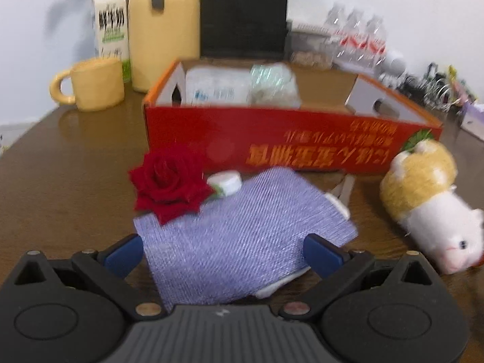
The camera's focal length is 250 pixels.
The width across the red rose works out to 2 inches.
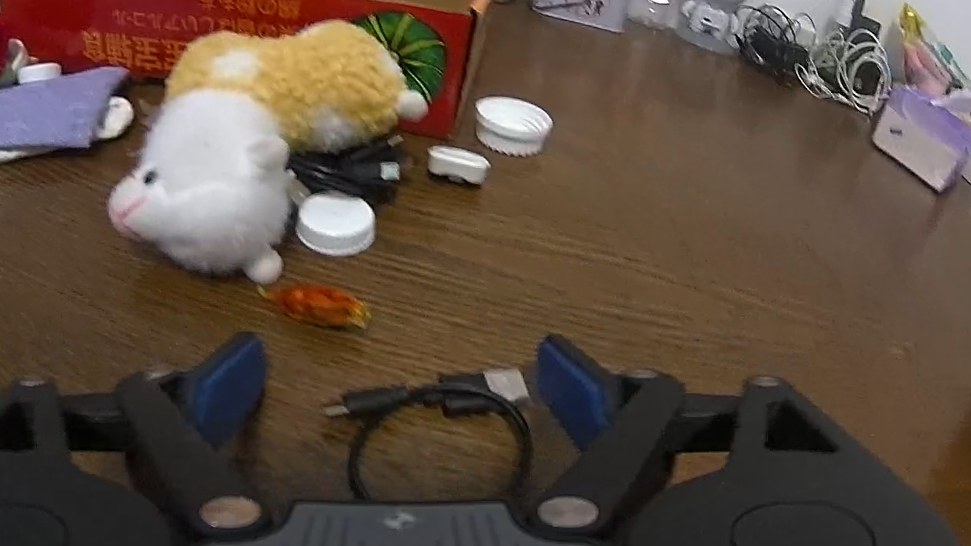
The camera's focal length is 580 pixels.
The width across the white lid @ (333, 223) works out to 1 inch.
